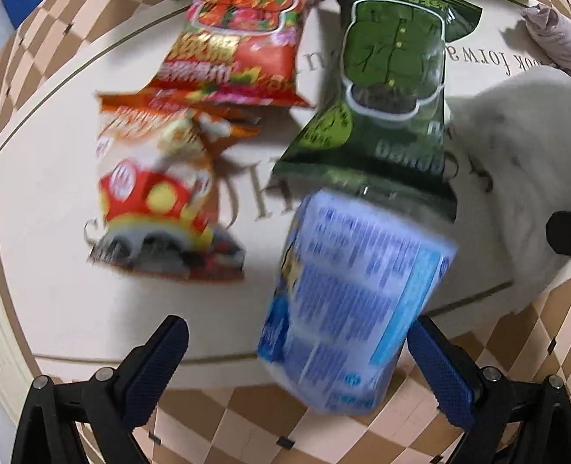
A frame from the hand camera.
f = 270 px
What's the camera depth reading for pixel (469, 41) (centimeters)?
11 centimeters

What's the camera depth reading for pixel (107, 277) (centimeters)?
14 centimeters

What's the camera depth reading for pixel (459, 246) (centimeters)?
12 centimeters

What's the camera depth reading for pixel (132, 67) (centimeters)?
13 centimeters

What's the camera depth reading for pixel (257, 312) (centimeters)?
14 centimeters

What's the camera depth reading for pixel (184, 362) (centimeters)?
15 centimeters

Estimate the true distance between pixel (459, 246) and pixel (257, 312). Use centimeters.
12 centimeters

